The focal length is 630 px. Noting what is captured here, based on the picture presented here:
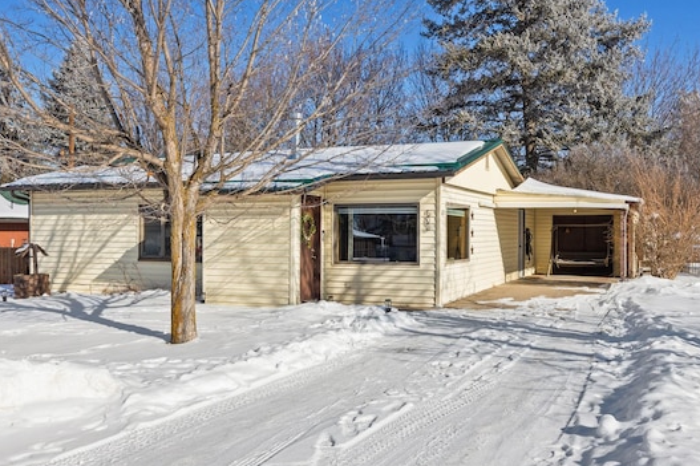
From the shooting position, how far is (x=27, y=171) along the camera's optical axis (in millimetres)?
8614

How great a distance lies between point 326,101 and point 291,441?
4907mm

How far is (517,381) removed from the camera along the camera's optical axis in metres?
6.28

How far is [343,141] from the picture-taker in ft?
32.0

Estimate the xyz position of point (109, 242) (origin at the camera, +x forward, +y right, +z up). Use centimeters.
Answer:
(1456, -547, -21)

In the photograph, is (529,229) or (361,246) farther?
(529,229)

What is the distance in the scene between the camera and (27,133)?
869 cm

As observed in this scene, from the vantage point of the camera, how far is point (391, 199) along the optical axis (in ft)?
39.5

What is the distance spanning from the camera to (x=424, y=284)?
11891mm

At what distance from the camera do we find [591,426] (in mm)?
4705

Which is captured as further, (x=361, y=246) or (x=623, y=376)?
(x=361, y=246)

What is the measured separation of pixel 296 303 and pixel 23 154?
18.6 ft

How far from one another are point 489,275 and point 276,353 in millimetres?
8968

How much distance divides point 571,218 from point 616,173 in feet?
12.1

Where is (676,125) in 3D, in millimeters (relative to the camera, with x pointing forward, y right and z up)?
(26210, 13885, 4574)

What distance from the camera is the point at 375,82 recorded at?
28.7ft

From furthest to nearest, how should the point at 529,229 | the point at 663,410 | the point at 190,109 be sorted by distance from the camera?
the point at 529,229 > the point at 190,109 > the point at 663,410

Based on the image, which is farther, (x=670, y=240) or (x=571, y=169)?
(x=571, y=169)

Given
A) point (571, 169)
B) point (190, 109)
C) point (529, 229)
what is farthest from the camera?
point (571, 169)

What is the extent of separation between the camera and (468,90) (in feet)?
80.5

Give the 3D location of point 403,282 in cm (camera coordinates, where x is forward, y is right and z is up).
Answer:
(1209, 103, -95)

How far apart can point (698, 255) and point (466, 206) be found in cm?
987

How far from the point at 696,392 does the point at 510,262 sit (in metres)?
12.4
